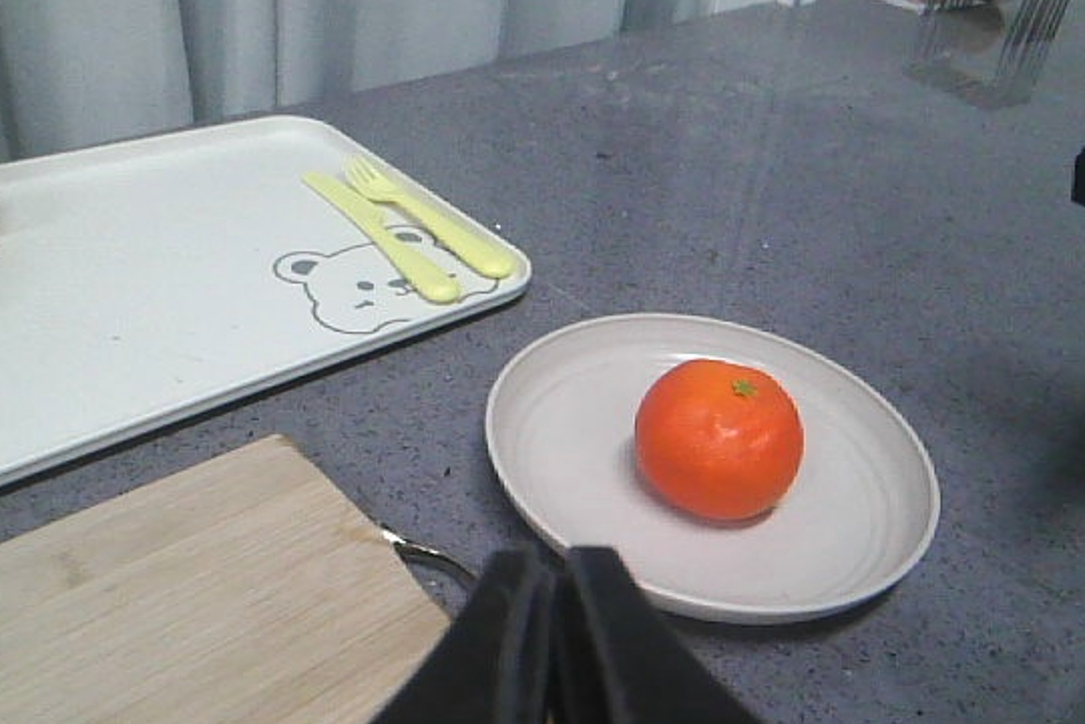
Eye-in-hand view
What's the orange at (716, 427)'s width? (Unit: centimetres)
About 7.0 centimetres, judging by the image.

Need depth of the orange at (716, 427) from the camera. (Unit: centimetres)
40.2 centimetres or so.

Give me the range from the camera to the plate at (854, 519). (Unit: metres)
Roughly 0.439 metres.

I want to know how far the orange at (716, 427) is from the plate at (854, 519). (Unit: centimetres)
I'd say 8.8 centimetres.

